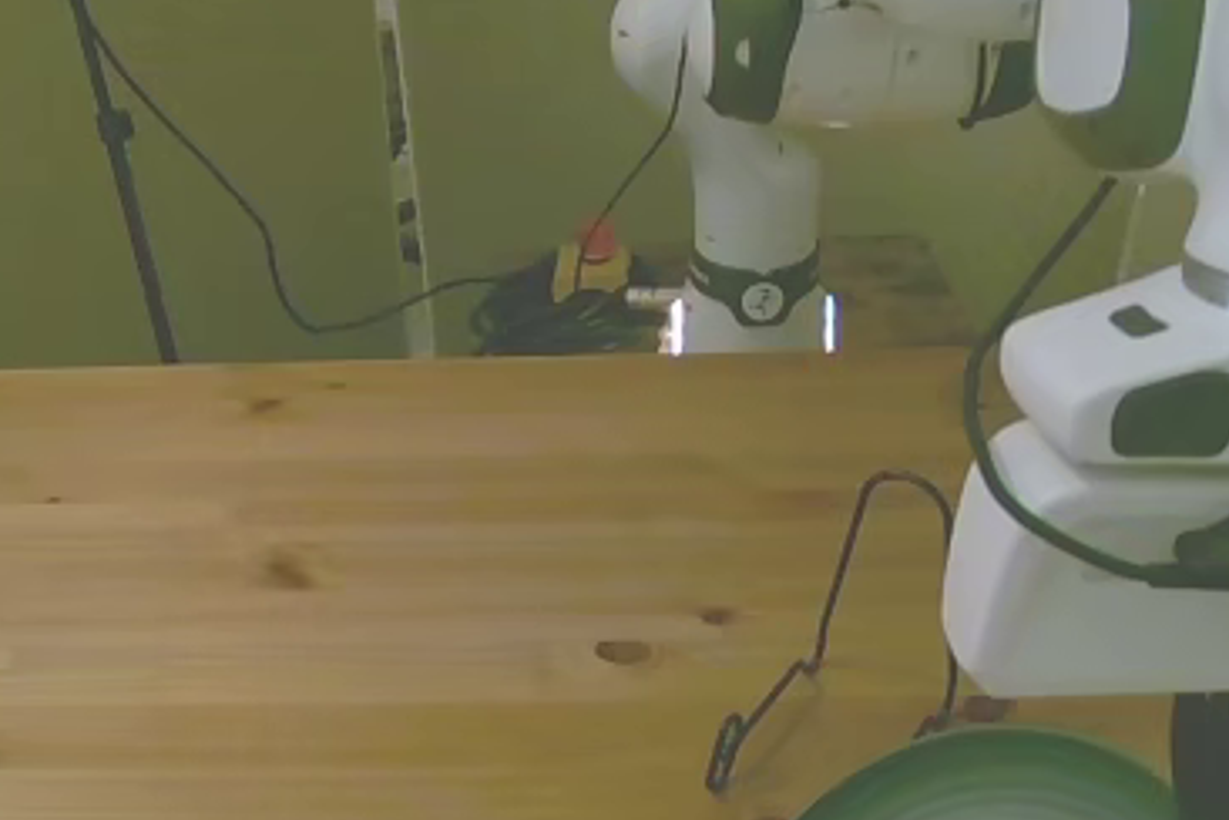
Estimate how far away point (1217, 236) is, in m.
0.34
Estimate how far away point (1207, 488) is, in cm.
34.1
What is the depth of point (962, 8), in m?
0.58
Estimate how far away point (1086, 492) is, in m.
0.34
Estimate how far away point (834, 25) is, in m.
0.72
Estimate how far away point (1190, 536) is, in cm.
36.1
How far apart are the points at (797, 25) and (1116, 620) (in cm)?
45.9
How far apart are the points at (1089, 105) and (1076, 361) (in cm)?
8.7
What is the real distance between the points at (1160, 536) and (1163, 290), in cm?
6.8
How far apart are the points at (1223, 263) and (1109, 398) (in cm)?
4.9
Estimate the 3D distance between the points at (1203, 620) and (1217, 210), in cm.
11.4
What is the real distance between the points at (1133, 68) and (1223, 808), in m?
0.22
